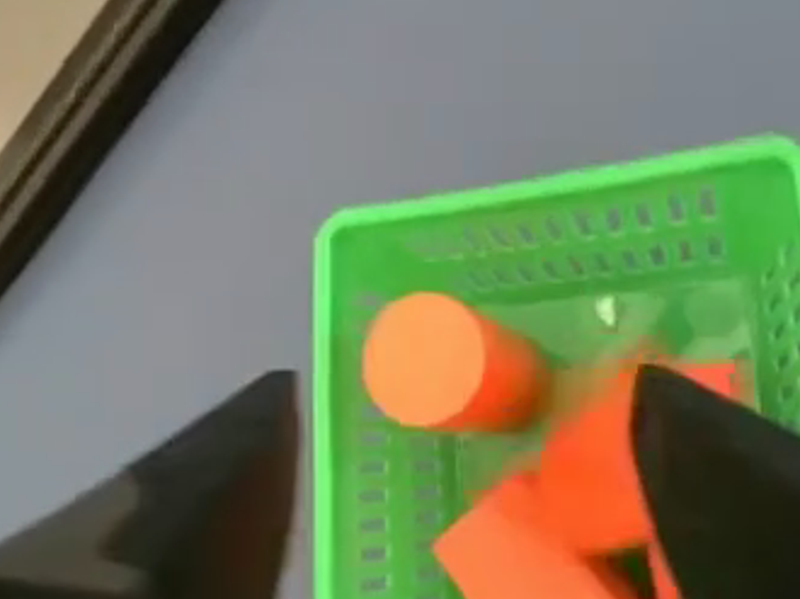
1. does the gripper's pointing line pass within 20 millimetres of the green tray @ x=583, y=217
no
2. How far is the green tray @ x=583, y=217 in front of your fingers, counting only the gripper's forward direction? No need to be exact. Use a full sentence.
In the gripper's forward direction, the gap from the tips to the green tray @ x=583, y=217 measures 89 millimetres.
